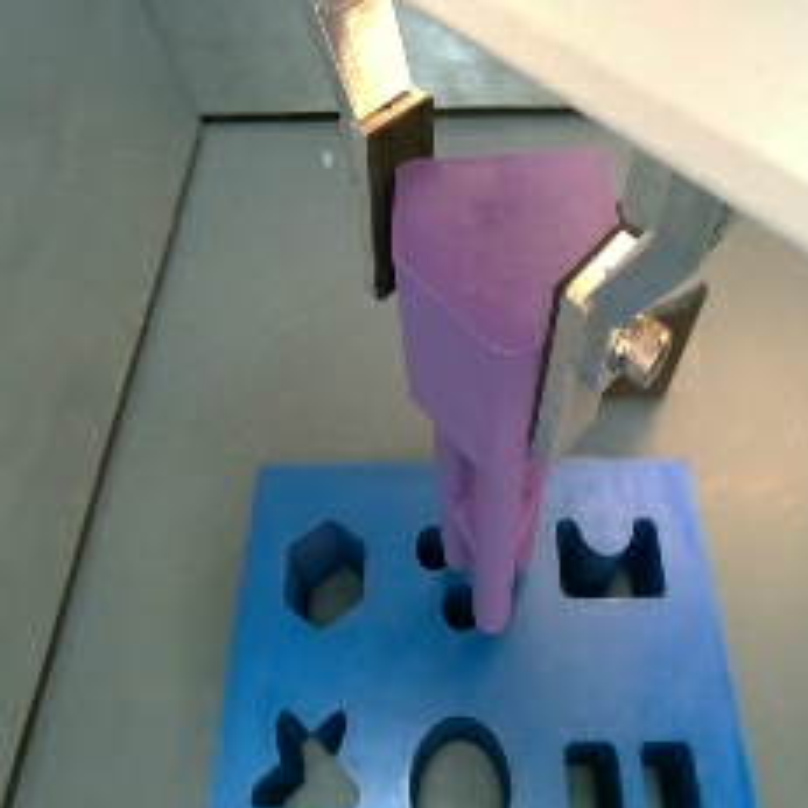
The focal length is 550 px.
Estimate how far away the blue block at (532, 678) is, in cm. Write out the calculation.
Actual size ≈ 22.6 cm
Endpoints: (229, 678), (729, 678)
Size in pixels = 729 − 229 = 500 px
Depth = focal length × actual size / size in pixels = 550 × 22.6 / 500 = 24.9 cm
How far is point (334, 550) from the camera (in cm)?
29.9
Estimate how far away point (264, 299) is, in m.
0.407
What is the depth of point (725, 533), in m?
0.324
